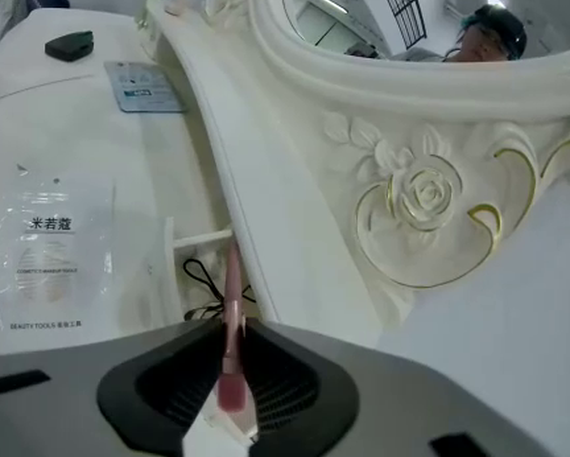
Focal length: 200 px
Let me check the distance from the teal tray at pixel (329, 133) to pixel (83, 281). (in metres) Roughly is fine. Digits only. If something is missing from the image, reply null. null
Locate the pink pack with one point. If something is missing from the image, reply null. null
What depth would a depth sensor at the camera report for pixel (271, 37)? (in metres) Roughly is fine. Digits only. 0.22
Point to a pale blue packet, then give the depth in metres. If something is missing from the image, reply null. (143, 87), 0.22 metres
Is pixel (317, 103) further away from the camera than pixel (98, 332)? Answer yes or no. Yes
